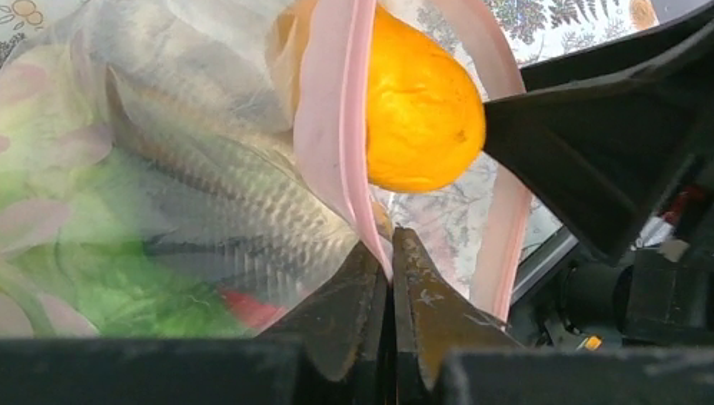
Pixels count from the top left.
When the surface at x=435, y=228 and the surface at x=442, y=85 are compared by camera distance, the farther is the surface at x=435, y=228.
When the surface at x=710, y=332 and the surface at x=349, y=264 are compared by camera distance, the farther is the surface at x=710, y=332.
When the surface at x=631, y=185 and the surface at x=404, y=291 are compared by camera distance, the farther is the surface at x=631, y=185.
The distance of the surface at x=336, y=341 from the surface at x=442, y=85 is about 12.9 cm.
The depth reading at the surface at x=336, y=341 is 8.1 cm.
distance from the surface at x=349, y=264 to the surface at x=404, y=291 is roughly 1.7 cm
